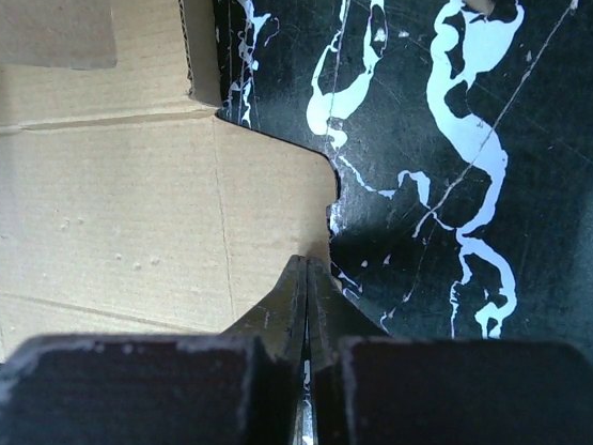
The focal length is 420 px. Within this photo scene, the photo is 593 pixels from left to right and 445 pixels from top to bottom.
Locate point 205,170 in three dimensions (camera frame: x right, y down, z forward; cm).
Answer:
(-3.5, -2.0, 16.4)

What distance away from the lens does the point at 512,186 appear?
0.12 metres

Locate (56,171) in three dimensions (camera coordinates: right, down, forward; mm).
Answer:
(-115, -24, 203)

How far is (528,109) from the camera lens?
112 millimetres

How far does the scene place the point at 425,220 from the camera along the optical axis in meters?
0.13

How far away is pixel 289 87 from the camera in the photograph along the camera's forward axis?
14.2 cm

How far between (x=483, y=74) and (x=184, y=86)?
106 millimetres

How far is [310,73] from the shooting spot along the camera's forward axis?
13.8 cm

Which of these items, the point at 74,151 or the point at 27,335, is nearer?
the point at 74,151

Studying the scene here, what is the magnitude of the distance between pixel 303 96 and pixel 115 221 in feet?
0.35

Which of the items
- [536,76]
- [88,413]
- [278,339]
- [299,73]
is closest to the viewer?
[88,413]

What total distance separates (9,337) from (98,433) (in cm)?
27.9

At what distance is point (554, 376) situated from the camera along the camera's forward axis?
32 mm

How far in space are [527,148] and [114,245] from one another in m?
0.17

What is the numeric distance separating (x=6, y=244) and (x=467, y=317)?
237mm

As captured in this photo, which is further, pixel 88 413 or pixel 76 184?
pixel 76 184

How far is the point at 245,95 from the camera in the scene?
0.15 metres

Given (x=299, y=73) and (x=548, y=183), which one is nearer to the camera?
(x=548, y=183)

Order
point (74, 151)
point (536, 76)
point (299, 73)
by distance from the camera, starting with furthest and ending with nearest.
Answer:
point (74, 151) > point (299, 73) > point (536, 76)

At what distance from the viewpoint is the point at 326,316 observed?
0.09 meters

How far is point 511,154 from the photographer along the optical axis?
0.384 feet

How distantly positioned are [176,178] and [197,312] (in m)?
0.06

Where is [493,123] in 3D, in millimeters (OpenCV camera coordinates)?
(57, -28, 117)
